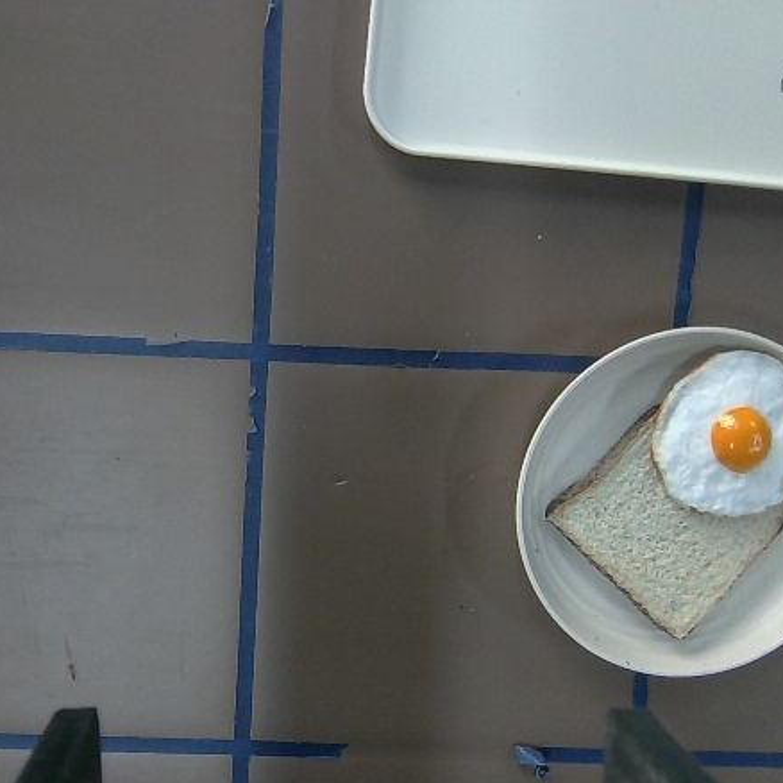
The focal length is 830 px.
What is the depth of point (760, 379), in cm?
45.9
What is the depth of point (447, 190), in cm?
46.8
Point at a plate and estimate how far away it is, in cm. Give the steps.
Location: (780, 594)
Opposite edges: (682, 329), (682, 674)
Apparent span = 674 - 329 = 345 px
Actual span ≈ 20.1 cm
Distance from the camera = focal length × actual span / apparent span = 830 × 20.1 / 345 = 48.4 cm
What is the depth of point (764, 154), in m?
0.47
